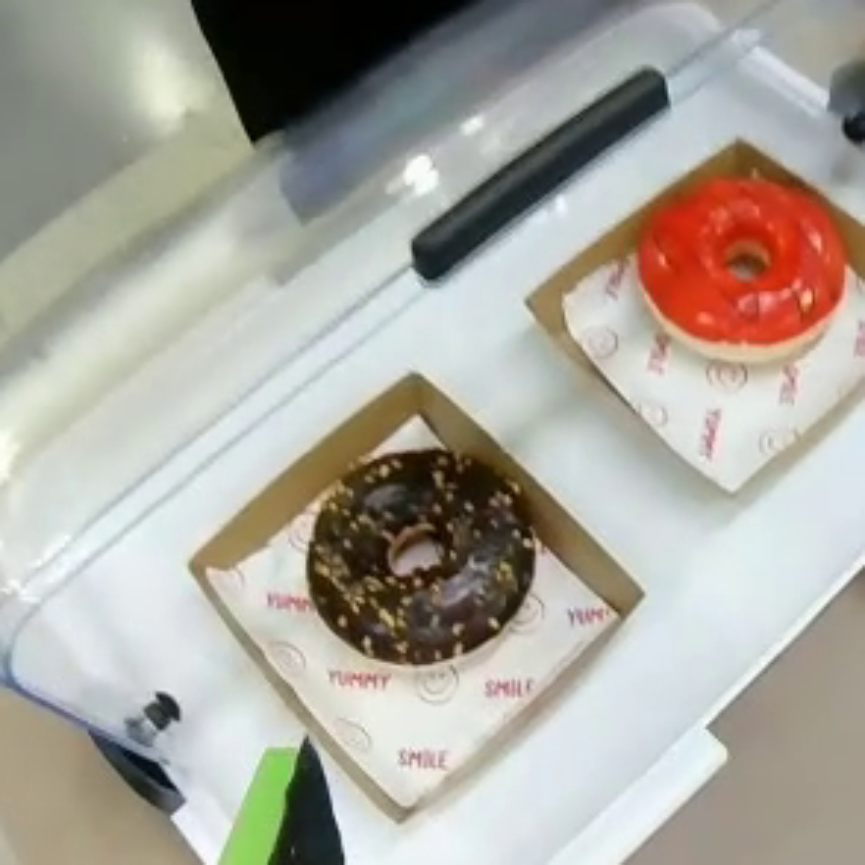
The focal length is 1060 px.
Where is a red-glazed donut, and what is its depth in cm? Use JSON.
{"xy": [742, 257], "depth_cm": 50.0}
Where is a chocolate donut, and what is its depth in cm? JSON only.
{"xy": [428, 613], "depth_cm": 40.4}
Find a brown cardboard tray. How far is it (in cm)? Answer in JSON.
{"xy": [413, 398], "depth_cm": 45.5}
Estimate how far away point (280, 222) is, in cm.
31.2
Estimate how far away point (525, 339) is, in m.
0.491
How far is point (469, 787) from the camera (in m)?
0.400
